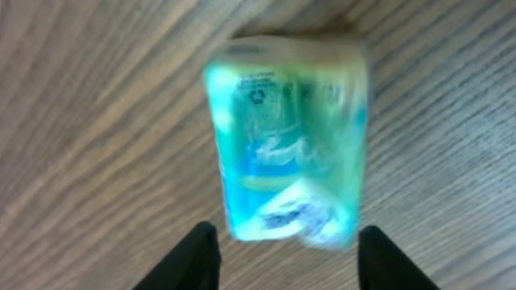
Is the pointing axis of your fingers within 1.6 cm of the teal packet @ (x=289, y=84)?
No.

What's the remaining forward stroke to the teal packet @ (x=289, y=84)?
3.0 cm.

